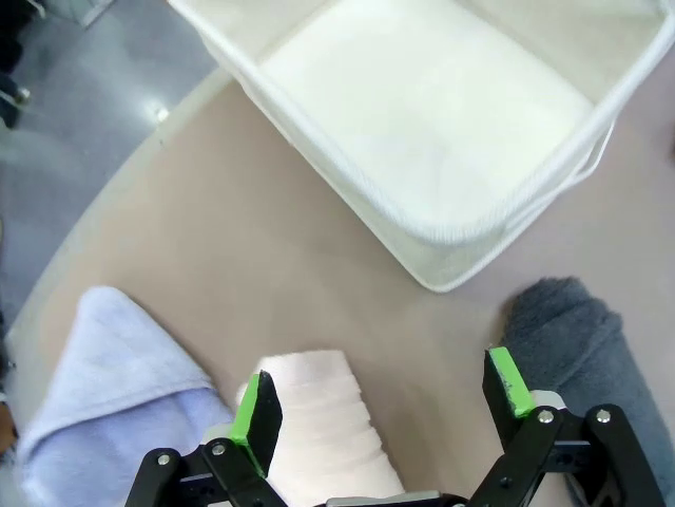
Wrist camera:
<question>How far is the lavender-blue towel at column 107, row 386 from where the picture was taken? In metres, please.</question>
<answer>0.212 metres</answer>
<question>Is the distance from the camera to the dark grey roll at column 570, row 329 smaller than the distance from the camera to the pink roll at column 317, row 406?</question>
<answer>Yes</answer>
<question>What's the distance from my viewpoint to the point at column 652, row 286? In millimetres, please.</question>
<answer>223 millimetres</answer>
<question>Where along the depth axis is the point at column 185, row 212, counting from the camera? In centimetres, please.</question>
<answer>33.4 centimetres</answer>
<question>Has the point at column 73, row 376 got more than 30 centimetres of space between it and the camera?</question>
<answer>No</answer>
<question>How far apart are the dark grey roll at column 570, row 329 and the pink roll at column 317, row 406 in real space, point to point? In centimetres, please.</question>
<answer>15.1 centimetres</answer>
